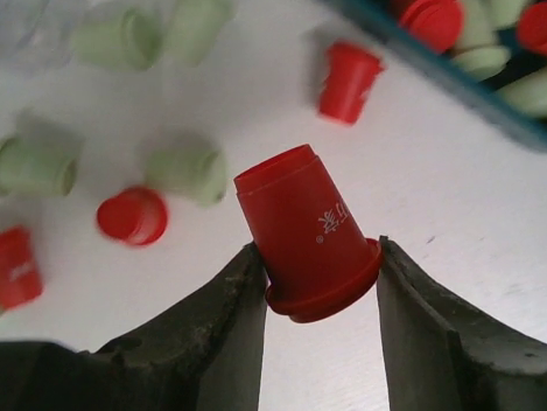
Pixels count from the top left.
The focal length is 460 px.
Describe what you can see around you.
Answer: I have a small red cup-shaped object between my two dark gripper fingers, above a pale surface. More red and light green cup-shaped objects are scattered around, and others sit in a blue-green bin at the edge of the view.
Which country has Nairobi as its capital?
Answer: Kenya
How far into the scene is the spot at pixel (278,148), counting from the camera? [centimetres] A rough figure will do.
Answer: I'd say 28 cm.
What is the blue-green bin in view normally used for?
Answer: It is normally used for holding and storing loose items together.
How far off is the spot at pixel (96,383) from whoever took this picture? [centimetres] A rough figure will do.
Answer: Its depth is about 4 cm.
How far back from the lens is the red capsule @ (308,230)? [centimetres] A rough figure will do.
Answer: It's about 12 cm away.
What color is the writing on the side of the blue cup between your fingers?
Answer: The cup between my fingers is red, not blue, and the writing on it is whitish.
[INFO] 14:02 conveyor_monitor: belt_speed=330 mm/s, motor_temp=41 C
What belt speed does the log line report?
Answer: The log line reports a belt speed of 330 mm/s.
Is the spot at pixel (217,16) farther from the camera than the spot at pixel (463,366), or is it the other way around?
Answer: It's the spot at pixel (217,16).
